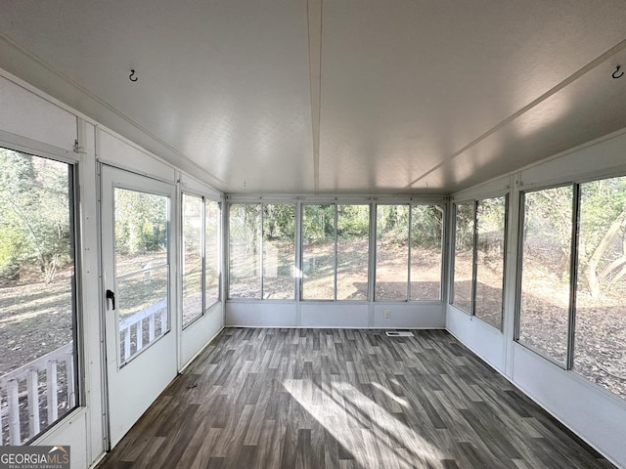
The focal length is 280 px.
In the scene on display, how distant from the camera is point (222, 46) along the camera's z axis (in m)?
1.01

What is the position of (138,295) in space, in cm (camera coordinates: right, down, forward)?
(-163, 57, 264)

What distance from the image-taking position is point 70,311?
1871mm

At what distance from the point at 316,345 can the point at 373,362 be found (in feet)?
3.13

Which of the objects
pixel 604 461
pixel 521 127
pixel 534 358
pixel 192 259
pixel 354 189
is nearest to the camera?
pixel 521 127

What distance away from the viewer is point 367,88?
1.30 metres

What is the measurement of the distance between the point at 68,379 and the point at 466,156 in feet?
11.5

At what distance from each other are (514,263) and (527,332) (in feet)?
2.59

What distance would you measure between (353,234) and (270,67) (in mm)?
4341

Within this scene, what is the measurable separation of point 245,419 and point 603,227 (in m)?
3.53

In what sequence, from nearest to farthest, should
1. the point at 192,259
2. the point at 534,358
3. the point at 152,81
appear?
the point at 152,81 → the point at 534,358 → the point at 192,259

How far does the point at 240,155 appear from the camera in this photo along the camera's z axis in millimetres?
2580

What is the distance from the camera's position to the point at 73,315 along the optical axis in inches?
74.4

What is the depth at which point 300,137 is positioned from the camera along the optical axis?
2010 millimetres

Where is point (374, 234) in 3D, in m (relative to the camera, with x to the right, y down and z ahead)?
(1.14, -0.01, 5.27)

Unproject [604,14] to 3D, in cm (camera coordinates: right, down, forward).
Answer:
(86, -65, 83)

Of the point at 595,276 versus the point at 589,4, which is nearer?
the point at 589,4

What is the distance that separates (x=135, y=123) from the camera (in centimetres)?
186

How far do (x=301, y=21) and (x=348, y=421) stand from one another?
9.81 ft

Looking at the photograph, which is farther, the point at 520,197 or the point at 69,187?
the point at 520,197

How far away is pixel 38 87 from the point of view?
146 centimetres

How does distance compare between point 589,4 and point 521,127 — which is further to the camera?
point 521,127

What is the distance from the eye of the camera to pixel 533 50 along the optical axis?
39.8 inches
